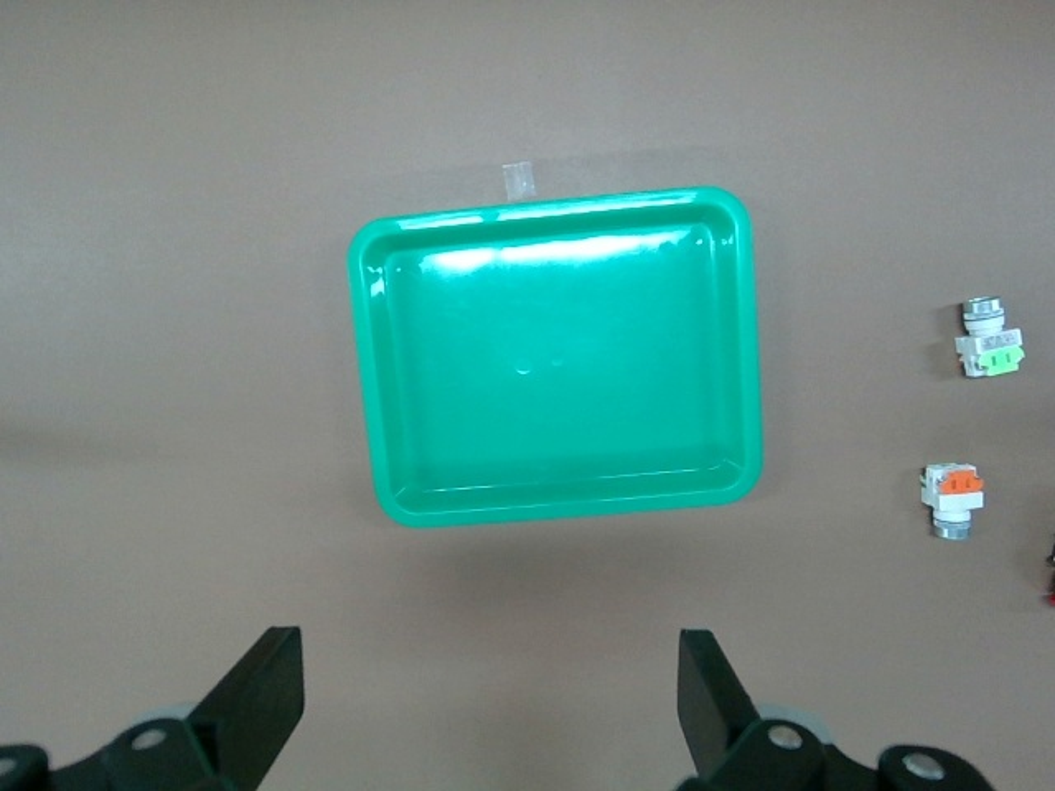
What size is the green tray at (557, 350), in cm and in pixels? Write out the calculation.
True size ≈ 33.2 cm
Edge pixels: (361, 375), (757, 341)
Apparent size = √((757 − 361)² + (375 − 341)²) = 397 px
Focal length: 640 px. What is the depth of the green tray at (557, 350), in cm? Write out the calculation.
Distance = focal length × true size ÷ apparent size = 640 × 33.2 ÷ 397 = 53.5 cm
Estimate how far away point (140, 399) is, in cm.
58.6
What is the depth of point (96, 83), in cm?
54.2
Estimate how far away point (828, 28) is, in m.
0.516
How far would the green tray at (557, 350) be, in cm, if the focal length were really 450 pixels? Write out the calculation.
Distance = focal length × true size ÷ apparent size = 450 × 33.2 ÷ 397 = 37.6 cm
